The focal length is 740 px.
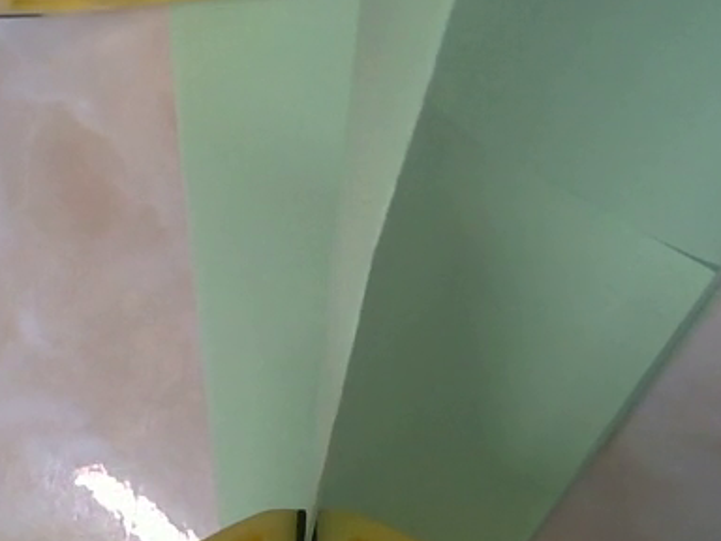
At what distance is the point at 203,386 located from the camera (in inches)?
4.27

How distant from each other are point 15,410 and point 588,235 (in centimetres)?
9.2

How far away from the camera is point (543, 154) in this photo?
0.098m

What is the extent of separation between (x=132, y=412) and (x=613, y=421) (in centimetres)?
6.9

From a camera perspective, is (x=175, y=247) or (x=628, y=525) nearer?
(x=628, y=525)

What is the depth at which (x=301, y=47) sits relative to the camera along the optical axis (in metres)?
0.111

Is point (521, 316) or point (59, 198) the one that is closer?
point (521, 316)

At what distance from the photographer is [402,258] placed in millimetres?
103

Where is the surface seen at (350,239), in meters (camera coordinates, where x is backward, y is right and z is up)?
(-0.106, -0.002, 0.004)

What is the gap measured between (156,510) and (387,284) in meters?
0.048

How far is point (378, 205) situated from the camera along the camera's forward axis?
10.5cm

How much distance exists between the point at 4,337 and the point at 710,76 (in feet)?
0.363

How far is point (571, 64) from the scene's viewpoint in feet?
0.320

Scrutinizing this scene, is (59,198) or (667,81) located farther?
(59,198)

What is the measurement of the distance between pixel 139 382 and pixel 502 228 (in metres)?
0.058

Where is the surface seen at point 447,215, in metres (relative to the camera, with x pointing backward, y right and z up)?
(-0.101, 0.012, 0.007)

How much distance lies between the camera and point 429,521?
0.320 ft

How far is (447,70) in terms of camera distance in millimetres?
103

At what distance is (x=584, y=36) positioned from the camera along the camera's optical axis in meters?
0.097

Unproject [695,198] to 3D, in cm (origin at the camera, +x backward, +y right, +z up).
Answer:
(-9.2, 4.0, 0.9)
